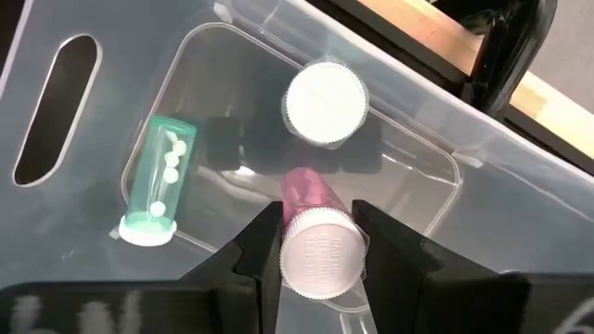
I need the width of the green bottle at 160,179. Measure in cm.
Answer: 2.6 cm
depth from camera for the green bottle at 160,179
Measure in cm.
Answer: 15.6 cm
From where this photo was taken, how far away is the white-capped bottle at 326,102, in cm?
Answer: 9.4 cm
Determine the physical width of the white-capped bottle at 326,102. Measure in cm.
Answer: 2.6 cm
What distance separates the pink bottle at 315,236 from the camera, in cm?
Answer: 8.1 cm
